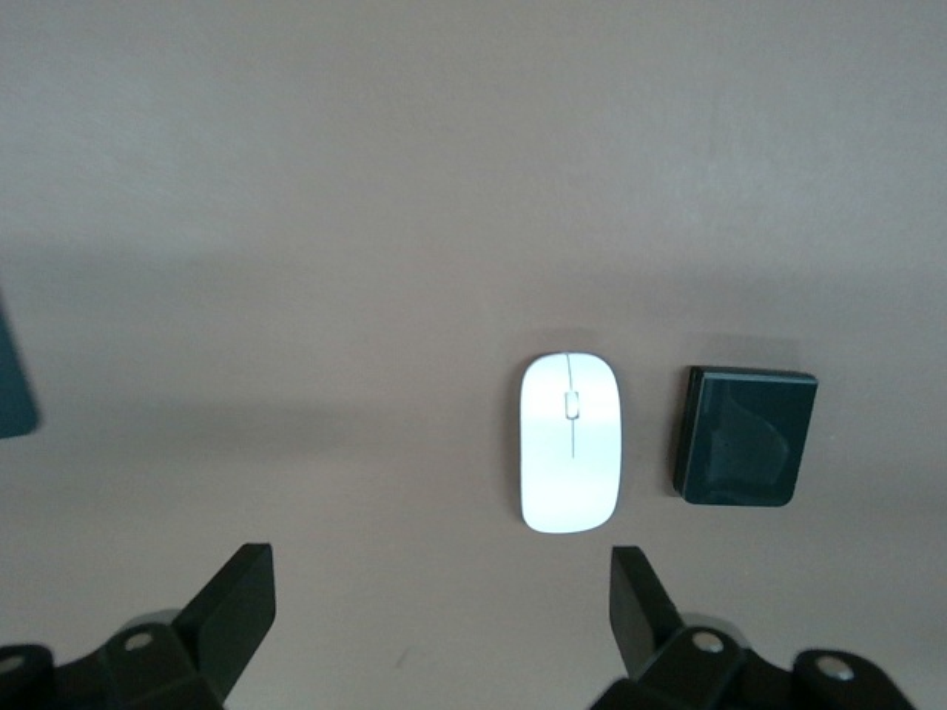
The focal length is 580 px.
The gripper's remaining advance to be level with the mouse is 15.4 cm.
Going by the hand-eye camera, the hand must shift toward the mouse up.
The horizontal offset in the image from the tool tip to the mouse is 6.1 cm to the right.
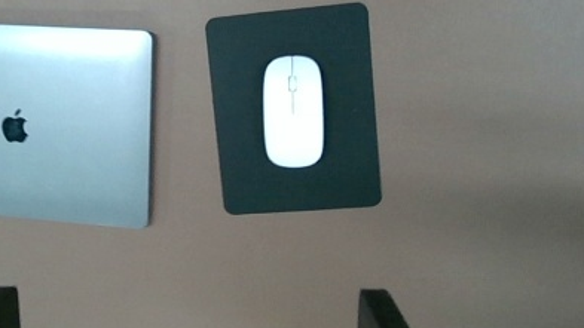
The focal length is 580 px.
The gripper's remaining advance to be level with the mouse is 40.8 cm.
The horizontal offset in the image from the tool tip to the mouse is 7.9 cm to the right.
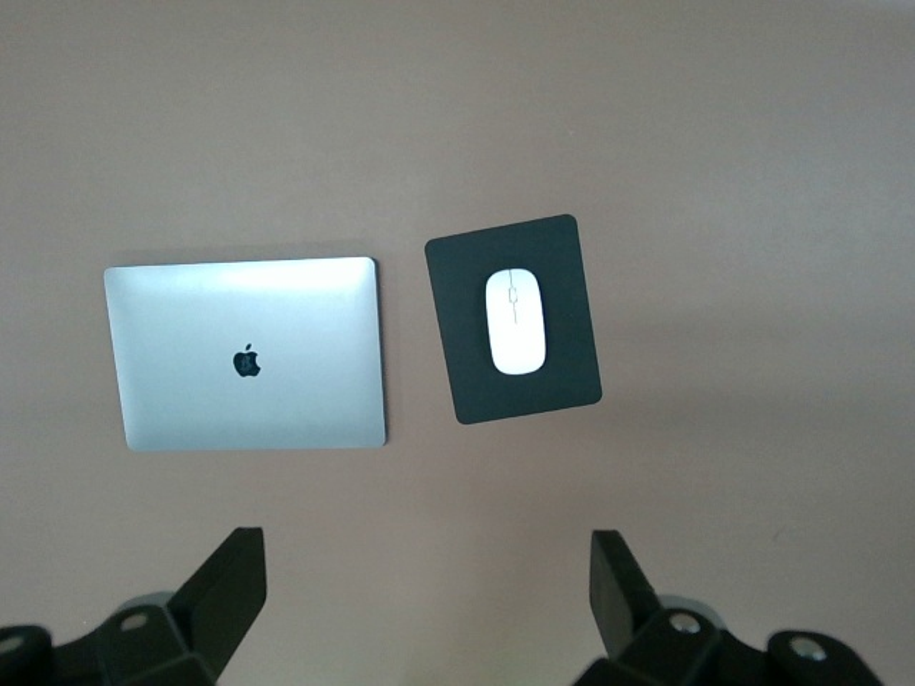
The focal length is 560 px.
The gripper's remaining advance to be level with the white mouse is 42.2 cm.
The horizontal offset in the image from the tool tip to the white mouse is 6.2 cm to the right.
